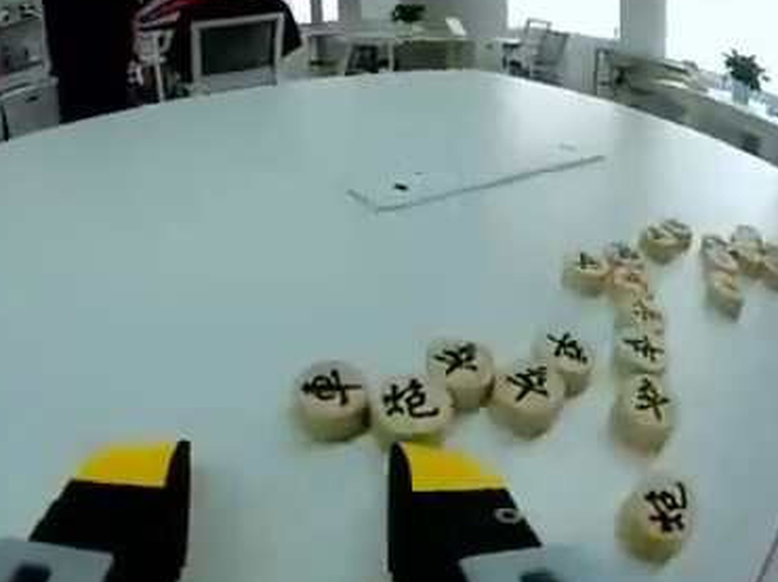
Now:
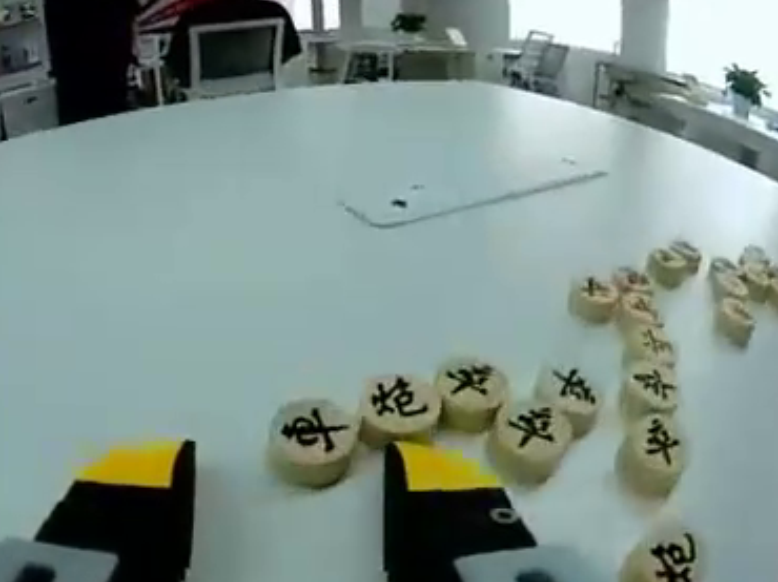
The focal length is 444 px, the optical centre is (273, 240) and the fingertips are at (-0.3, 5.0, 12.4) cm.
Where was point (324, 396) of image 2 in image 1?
[335, 363]
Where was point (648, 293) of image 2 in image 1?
[639, 266]
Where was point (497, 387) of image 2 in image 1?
[485, 363]
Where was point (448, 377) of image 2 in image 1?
[438, 360]
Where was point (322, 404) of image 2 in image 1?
[341, 367]
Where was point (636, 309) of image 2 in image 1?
[626, 281]
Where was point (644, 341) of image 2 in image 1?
[634, 310]
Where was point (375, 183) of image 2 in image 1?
[376, 170]
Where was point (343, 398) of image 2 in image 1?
[359, 361]
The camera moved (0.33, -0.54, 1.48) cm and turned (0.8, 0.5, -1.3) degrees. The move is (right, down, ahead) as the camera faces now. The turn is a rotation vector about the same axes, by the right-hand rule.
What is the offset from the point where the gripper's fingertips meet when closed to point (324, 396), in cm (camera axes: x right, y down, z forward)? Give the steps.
In image 1: (335, 363)
Lens distortion: too large to triangulate
Depth by eye: about 15.0 cm
Right of the camera: about 1.8 cm
Down from the camera: about 5.5 cm
From the fingertips = (right, down, depth) - fingertips = (1.8, 5.5, 15.0) - (-0.3, 5.0, 12.4) = (2.1, 0.5, 2.6) cm
Is that point where the fingertips would close? no
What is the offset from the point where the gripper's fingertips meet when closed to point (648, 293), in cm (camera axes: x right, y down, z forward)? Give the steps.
In image 1: (639, 266)
Lens distortion: too large to triangulate
Depth by eye: about 16.2 cm
Right of the camera: about 18.8 cm
Down from the camera: about 2.6 cm
From the fingertips = (right, down, depth) - fingertips = (18.8, 2.6, 16.2) - (-0.3, 5.0, 12.4) = (19.1, -2.4, 3.8) cm
Is that point where the fingertips would close? no
